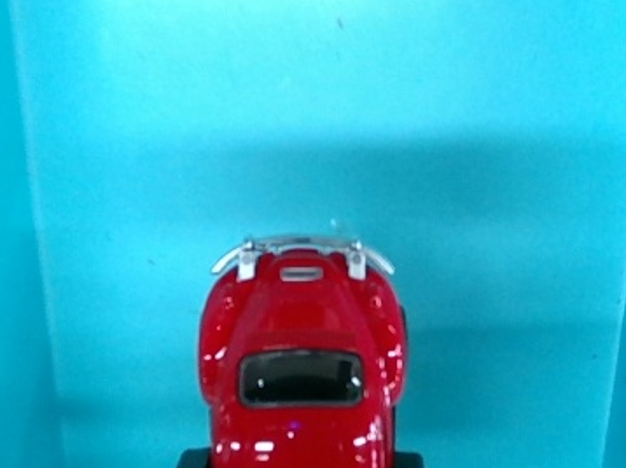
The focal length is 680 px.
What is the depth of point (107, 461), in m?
0.27
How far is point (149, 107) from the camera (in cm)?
23.3
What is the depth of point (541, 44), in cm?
23.2
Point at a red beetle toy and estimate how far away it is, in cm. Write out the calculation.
Location: (301, 339)
Edges: (212, 449), (392, 449)
Size in pixels = 392 - 212 = 180 px
Physical size ≈ 3.7 cm
Distance = focal length × physical size / size in pixels = 680 × 3.7 / 180 = 14.0 cm
